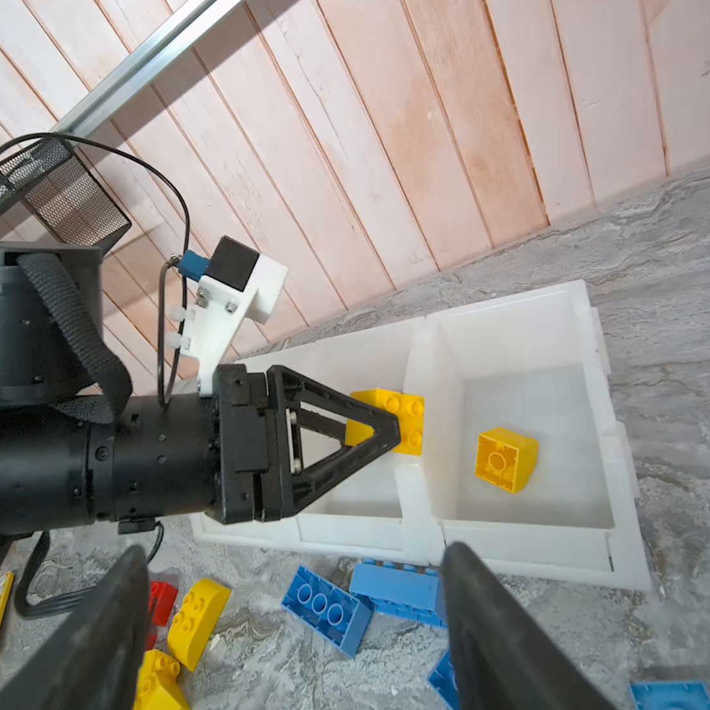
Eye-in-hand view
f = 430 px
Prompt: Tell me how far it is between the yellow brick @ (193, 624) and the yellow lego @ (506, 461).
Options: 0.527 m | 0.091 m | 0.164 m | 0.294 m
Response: 0.294 m

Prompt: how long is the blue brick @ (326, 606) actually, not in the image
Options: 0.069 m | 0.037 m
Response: 0.069 m

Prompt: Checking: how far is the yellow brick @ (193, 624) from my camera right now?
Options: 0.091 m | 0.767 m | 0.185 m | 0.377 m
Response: 0.377 m

